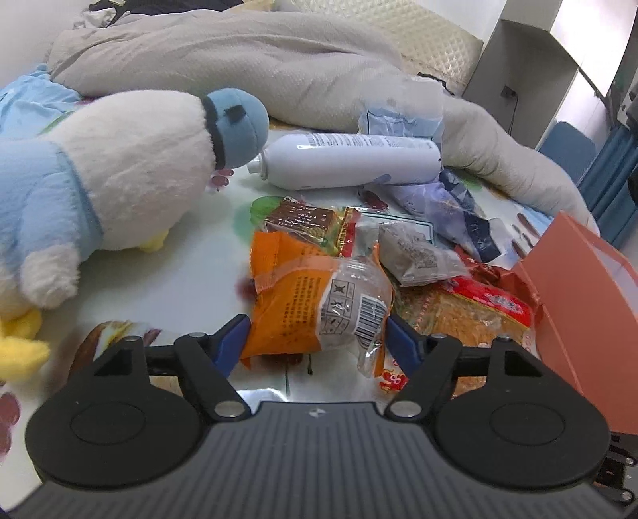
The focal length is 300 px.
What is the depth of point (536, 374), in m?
0.065
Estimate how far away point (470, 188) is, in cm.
53.3
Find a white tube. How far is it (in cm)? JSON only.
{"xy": [300, 161], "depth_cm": 27.7}
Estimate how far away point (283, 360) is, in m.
0.174
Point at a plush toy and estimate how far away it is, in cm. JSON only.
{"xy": [120, 170], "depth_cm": 12.3}
